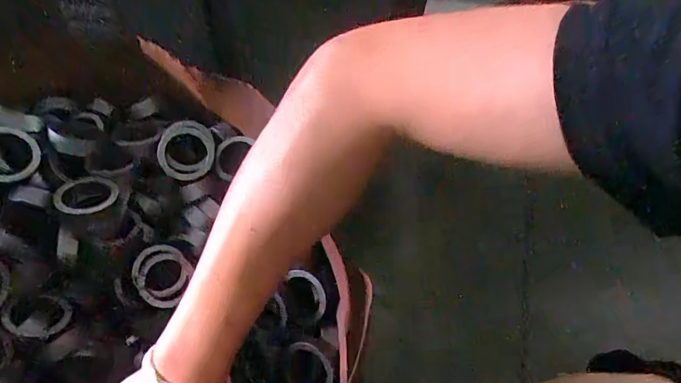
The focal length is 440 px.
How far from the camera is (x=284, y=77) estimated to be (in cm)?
38.5

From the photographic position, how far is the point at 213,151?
45.9 cm

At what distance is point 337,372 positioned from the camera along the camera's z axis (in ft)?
1.344

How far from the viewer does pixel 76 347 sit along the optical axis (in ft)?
1.323

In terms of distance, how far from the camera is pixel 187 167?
0.447 metres

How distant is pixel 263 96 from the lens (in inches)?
16.92

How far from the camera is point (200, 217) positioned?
1.507 ft

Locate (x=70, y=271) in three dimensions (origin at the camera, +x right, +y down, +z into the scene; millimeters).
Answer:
(-248, 73, 407)

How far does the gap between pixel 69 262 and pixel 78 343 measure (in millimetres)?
75

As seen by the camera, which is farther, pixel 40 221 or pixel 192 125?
pixel 192 125

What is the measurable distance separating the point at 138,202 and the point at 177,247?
0.059 metres

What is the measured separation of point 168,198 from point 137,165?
1.78 inches

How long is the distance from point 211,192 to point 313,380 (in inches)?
8.26

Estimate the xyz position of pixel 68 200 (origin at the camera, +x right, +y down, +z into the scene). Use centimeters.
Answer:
(-25.3, 0.8, 41.0)

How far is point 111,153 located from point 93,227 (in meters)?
0.078

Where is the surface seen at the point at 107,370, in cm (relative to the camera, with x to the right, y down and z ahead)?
(-21.9, 16.7, 41.4)

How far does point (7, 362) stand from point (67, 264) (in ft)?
0.289

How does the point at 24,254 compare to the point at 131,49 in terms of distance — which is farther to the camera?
the point at 131,49

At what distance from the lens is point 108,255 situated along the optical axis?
42.8cm

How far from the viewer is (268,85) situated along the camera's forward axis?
0.409m

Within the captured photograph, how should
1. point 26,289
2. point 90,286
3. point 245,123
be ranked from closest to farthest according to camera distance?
1. point 26,289
2. point 90,286
3. point 245,123

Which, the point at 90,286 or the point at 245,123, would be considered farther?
the point at 245,123

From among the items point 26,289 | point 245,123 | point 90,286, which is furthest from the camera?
point 245,123
